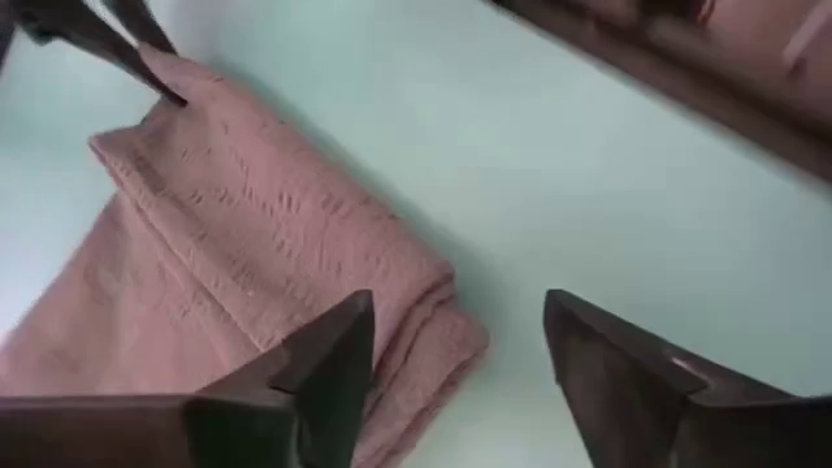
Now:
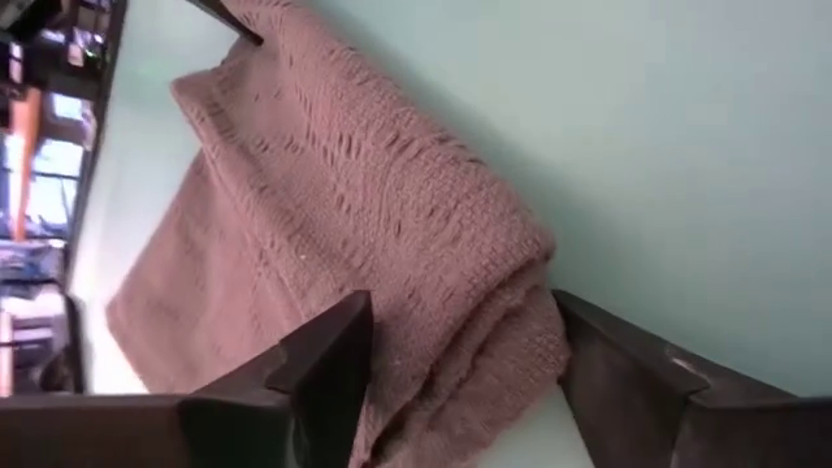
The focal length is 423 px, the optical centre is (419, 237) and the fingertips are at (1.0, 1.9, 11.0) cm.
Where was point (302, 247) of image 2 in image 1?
[248, 285]
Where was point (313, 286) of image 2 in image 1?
[263, 316]
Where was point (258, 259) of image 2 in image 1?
[191, 300]
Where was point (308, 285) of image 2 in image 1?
[257, 316]
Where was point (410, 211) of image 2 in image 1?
[348, 255]
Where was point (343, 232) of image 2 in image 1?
[286, 271]
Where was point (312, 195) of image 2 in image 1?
[253, 242]
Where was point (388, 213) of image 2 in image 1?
[328, 257]
